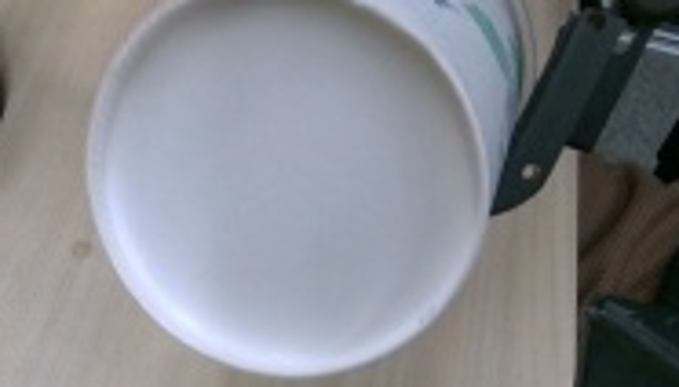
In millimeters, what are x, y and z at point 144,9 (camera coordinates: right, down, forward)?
(-69, -65, 282)

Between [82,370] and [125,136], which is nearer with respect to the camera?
[125,136]

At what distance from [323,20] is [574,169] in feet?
0.675

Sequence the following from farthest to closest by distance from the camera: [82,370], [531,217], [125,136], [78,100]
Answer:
[531,217], [78,100], [82,370], [125,136]

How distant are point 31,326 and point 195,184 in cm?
12.1

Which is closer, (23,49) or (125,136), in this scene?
(125,136)

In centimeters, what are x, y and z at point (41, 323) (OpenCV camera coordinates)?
(-8.2, 3.5, 20.6)

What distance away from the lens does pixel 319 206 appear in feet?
0.352

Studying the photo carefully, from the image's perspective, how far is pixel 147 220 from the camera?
111mm

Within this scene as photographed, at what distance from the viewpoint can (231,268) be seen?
0.364 feet

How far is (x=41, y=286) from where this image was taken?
0.212m

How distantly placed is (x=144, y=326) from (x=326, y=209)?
4.88 inches

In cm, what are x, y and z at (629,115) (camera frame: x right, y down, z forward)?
(41.9, -11.0, 127.8)

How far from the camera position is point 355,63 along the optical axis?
0.331 feet

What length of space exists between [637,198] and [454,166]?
0.961 feet

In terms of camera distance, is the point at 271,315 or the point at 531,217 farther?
the point at 531,217

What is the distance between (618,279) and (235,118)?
0.930ft

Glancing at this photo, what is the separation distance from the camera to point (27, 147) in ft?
0.777

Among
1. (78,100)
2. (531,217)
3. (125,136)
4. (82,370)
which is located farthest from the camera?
(531,217)

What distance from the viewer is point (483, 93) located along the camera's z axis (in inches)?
4.24

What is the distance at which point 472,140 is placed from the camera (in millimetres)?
99

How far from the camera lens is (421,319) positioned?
0.343 ft
